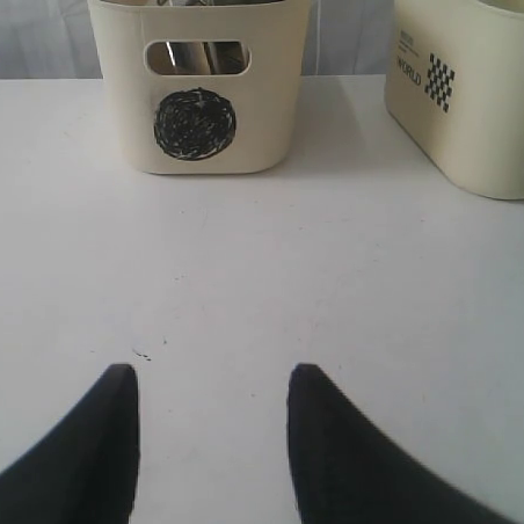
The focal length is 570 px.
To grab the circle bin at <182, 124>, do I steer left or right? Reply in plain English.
My answer: left.
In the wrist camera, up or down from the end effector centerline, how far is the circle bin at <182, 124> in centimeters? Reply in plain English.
Estimate: 0.7 cm up.
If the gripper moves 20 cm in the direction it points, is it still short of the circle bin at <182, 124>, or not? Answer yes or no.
yes
